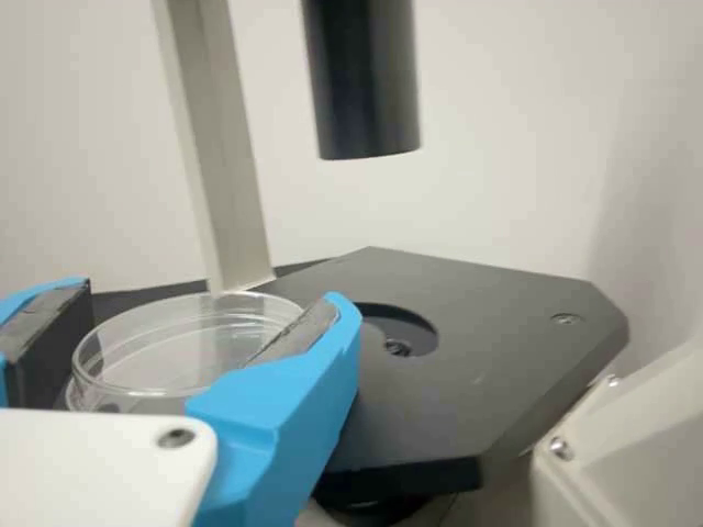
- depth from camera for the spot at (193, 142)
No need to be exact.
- 28 cm
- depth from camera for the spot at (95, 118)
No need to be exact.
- 76 cm
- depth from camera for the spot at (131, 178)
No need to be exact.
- 79 cm
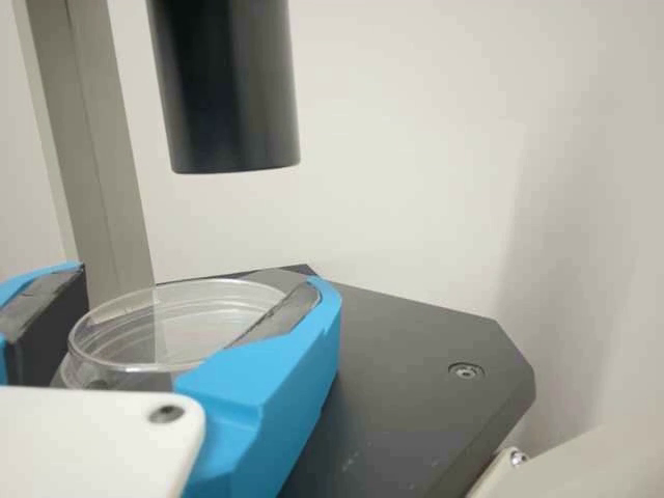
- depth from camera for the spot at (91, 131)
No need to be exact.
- 23 cm
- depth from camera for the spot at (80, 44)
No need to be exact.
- 22 cm
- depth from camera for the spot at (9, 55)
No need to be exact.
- 72 cm
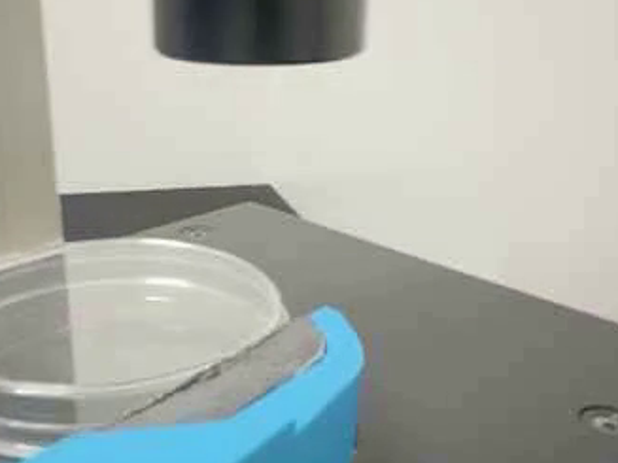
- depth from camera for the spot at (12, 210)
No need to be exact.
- 28 cm
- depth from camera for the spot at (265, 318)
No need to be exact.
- 20 cm
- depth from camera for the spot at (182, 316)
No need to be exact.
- 21 cm
